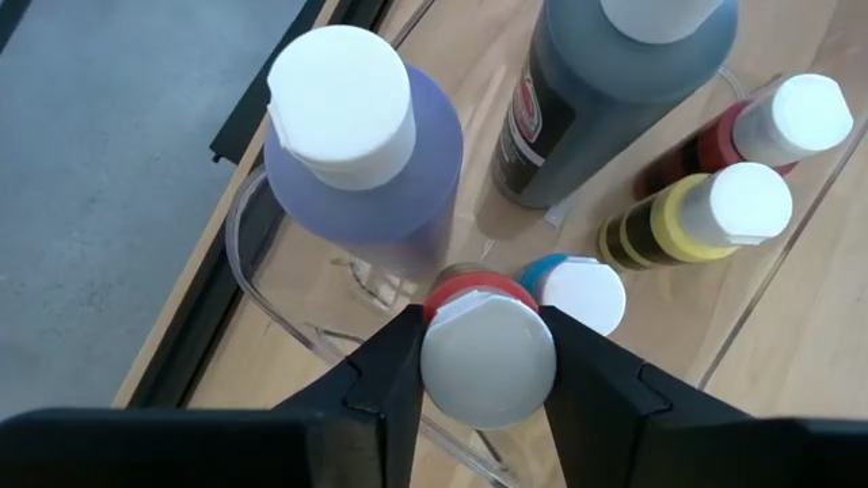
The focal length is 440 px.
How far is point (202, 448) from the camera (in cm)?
3.6
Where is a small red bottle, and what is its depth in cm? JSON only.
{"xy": [781, 126], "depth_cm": 14.4}
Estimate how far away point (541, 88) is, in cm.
13.2
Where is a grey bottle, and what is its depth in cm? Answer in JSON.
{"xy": [625, 54], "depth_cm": 10.6}
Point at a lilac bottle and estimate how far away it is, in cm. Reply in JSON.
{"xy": [362, 141], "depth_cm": 8.1}
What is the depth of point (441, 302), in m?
0.097
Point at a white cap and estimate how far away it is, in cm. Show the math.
Position in the image: (339, 80)
Opposite edges: (271, 118), (409, 99)
Span in pixels = sqrt((409 - 271)**2 + (118 - 99)**2) = 139 px
Real span ~ 2.6 cm
Distance from the camera = focal length * real span / span in pixels = 440 * 2.6 / 139 = 8.2 cm
